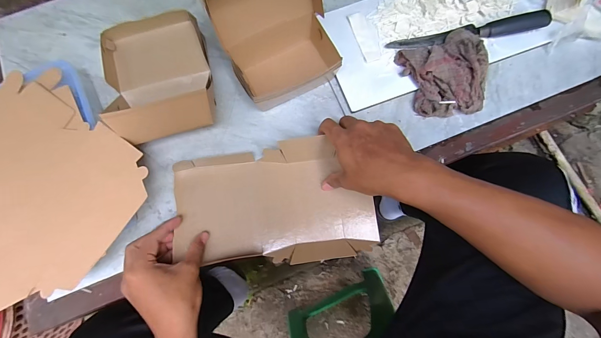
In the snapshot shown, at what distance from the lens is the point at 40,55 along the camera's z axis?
51.3 centimetres

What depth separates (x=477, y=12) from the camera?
0.484 m

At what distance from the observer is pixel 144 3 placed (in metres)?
0.526

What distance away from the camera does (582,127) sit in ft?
3.649

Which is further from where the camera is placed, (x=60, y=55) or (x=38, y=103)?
(x=60, y=55)

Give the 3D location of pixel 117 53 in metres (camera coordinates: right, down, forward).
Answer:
(-0.288, -0.181, 0.462)

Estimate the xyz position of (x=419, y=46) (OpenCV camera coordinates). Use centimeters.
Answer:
(18.8, -19.4, 46.6)

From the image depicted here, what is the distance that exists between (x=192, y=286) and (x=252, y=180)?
6.50 inches

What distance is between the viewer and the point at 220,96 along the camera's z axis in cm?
48.3

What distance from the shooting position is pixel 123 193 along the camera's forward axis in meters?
0.384

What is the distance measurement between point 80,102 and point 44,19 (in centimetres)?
23.3

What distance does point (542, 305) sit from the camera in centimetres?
31.9

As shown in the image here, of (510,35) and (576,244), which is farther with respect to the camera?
(510,35)

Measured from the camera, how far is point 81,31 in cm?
51.8

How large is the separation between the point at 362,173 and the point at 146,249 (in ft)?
0.901

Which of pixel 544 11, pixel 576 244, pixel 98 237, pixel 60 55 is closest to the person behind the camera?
pixel 576 244

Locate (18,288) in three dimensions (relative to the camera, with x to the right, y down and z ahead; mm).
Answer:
(-356, 150, 372)

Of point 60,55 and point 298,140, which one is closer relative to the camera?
point 298,140

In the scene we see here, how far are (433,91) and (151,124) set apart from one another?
1.360ft

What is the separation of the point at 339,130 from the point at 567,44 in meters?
0.420

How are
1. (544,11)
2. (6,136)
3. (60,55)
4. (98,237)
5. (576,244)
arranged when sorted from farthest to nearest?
(60,55), (544,11), (6,136), (98,237), (576,244)

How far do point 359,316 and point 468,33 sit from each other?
0.899 meters

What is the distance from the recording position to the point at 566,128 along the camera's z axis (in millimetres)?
1123
